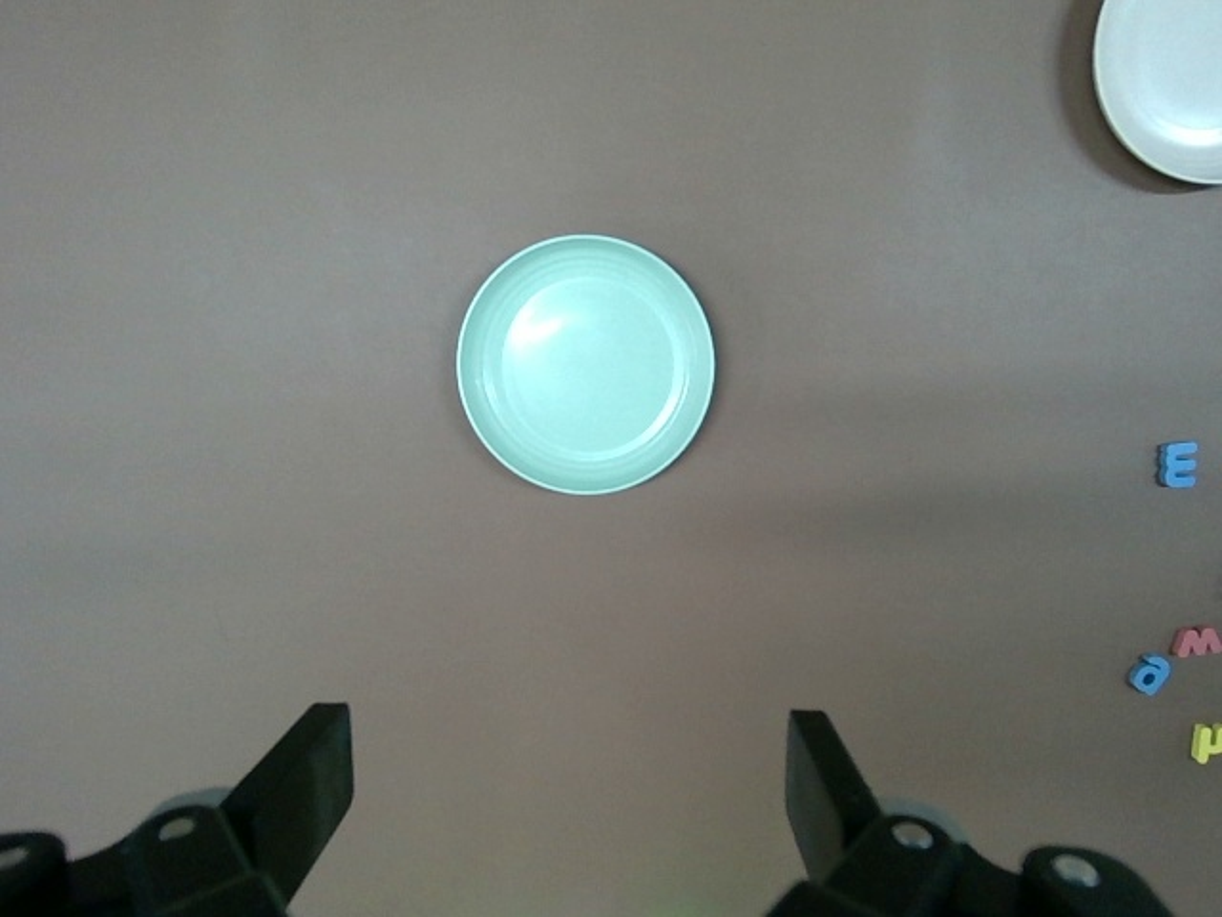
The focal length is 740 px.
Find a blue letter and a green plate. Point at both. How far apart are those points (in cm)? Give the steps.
Blue letter: pixel (1177, 469), depth ≈ 59.9 cm
Green plate: pixel (583, 342), depth ≈ 59.0 cm
Gap in the image plane ≈ 49.5 cm
Depth gap = 59.9 − 59.0 = 0.9 cm
Distance = √(gap in the image plane² + depth gap²) = √(49.5² + 0.9²) = 49.5 cm
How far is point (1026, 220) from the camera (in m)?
0.572
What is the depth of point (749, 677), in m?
0.644
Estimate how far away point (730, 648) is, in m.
0.639
